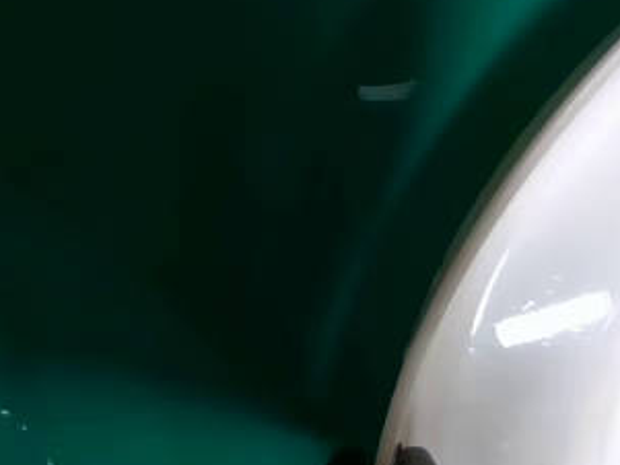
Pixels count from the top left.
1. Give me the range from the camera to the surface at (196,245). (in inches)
3.6 inches from the camera.
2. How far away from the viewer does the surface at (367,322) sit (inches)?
I'd estimate 3.7 inches.
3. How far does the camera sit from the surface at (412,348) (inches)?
3.7 inches.
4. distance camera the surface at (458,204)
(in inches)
Somewhere near 3.5 inches.
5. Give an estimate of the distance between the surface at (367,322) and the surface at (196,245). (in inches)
Approximately 1.0 inches.
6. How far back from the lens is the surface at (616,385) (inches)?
3.9 inches from the camera.
